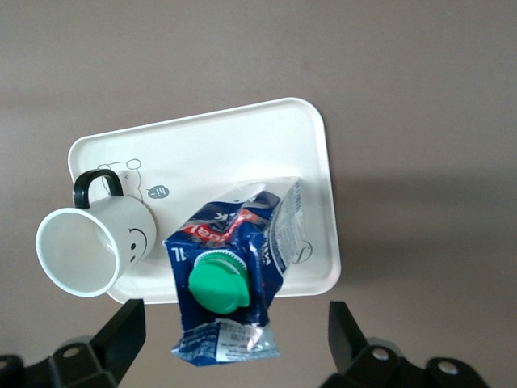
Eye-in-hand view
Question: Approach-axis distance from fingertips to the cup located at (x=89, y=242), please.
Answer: 21.0cm

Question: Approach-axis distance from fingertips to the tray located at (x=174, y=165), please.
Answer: 21.0cm

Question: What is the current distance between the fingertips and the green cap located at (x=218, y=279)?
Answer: 1.9cm

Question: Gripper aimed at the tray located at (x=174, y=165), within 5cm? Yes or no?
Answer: No

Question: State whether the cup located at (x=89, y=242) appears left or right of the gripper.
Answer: Left

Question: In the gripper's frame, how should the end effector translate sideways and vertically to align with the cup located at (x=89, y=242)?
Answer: 19.3cm left, then 2.2cm down

